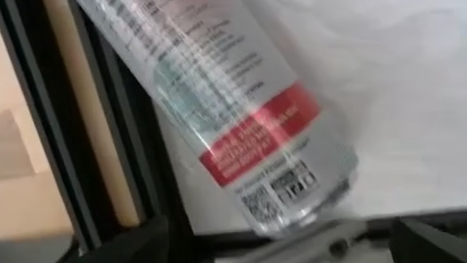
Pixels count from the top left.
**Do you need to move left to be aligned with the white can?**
Yes

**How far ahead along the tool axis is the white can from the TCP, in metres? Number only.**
0.07

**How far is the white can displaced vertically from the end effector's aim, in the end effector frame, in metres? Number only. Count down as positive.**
-0.06

